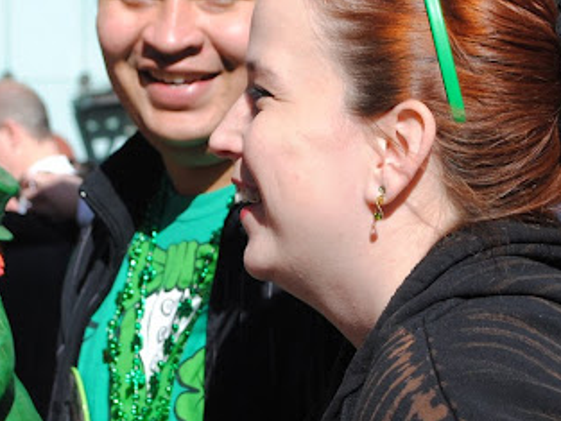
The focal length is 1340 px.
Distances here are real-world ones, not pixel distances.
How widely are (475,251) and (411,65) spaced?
0.70 ft

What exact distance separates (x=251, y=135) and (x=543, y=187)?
0.32 m

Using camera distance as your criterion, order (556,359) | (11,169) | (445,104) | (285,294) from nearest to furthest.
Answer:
(556,359), (445,104), (285,294), (11,169)

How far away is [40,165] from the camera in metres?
4.18

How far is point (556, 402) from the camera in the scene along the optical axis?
114cm

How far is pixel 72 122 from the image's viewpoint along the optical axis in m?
20.1

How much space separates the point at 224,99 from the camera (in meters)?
2.04

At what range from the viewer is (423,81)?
4.63ft

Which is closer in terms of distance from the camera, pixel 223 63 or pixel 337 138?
pixel 337 138

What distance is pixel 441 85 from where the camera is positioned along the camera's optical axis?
4.62 ft

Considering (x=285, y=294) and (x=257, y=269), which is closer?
(x=257, y=269)

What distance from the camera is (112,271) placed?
7.00 feet

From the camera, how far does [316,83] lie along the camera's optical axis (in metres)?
1.44

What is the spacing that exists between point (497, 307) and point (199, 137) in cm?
88

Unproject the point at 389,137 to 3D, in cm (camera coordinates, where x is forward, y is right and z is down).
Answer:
(142, 12, -8)

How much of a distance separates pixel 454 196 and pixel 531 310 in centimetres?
21

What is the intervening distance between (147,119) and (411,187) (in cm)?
72

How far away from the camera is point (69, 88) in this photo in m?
20.3

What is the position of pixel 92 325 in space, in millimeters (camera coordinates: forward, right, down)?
(2090, -293, 179)

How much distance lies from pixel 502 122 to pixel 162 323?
0.77 m

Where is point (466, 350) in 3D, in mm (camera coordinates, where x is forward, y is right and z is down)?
(1187, 165, 124)

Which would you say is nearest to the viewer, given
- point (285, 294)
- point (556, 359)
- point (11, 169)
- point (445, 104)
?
point (556, 359)
